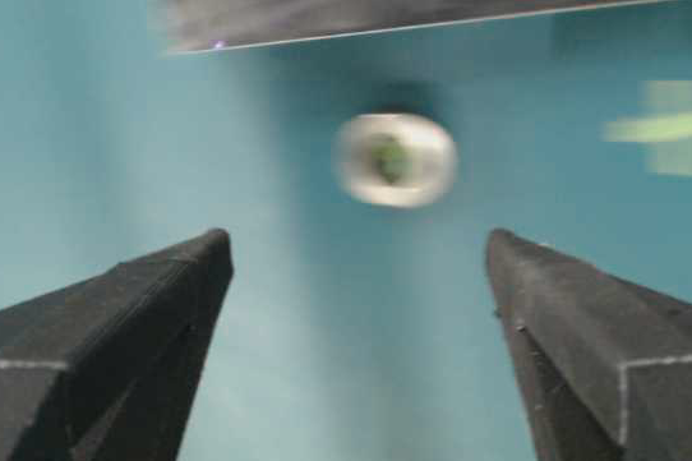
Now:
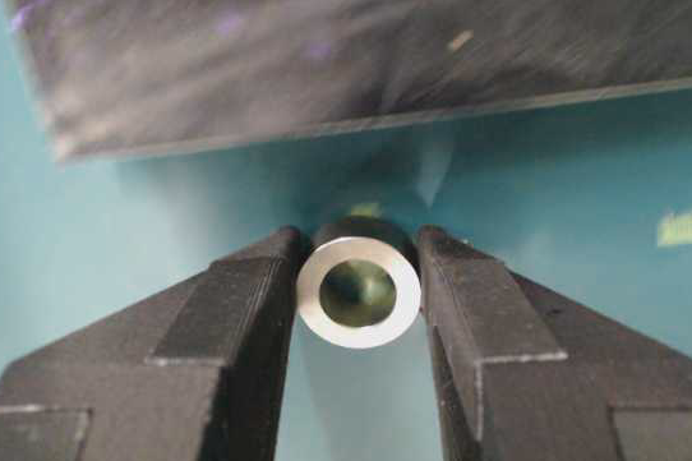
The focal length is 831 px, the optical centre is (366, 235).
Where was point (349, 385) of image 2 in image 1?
[377, 255]
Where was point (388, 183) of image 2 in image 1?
[415, 88]
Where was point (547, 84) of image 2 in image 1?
[536, 0]
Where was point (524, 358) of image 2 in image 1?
on the gripper
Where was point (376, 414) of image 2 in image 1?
[398, 280]
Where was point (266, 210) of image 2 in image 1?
[319, 107]
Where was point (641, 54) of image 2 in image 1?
out of view
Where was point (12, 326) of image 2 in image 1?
[113, 199]
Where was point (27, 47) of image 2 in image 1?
out of view
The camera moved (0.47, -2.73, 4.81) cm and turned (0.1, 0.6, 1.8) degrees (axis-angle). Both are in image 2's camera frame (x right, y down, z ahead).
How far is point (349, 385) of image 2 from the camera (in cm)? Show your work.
Same point in image 1: (377, 255)
Lens distortion: small
Without the rotation = (377, 255) rotated by (-0.1, -0.6, -1.8) degrees = (369, 256)
Shift in y = 256 - 385 = -129 px
Pixels from centre = 256 - 235 = 21 px
Depth = (focal length · move down - pixels from centre · move ahead) / shift = (831 · (-2.73) - 21 · 4.81) / (-129) = (-2268.63 - 101.01) / (-129) = -2369.64 / (-129) = 18.4 cm
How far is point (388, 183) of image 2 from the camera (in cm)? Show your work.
Same point in image 1: (415, 88)
Lens distortion: small
Without the rotation = (415, 88) rotated by (-0.1, -0.6, -1.8) degrees = (402, 88)
Shift in y = 88 - 183 = -95 px
Pixels from centre = 88 - 235 = -147 px
Depth = (focal length · move down - pixels from centre · move ahead) / shift = (831 · (-2.73) - (-147) · 4.81) / (-95) = (-2268.63 - (-707.07)) / (-95) = -1561.56 / (-95) = 16.4 cm
